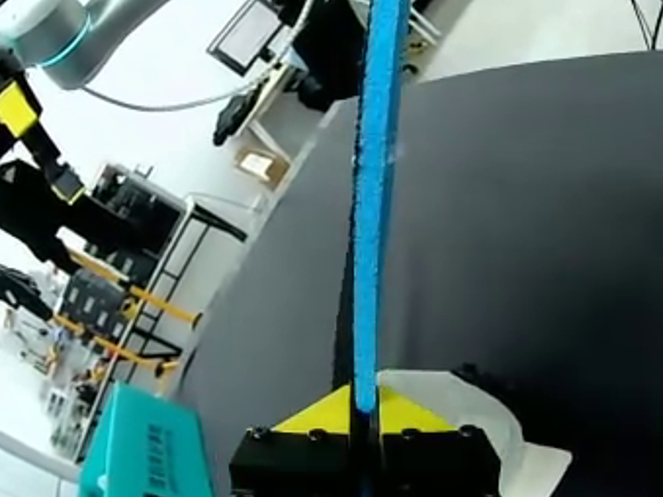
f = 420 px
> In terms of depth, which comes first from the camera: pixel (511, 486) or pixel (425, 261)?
pixel (511, 486)
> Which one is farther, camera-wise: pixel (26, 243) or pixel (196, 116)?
pixel (196, 116)
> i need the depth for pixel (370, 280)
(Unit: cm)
8.8
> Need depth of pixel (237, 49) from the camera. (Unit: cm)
274.5
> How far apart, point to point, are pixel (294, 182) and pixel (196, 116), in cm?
236.3
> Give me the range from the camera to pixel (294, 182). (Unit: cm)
85.8
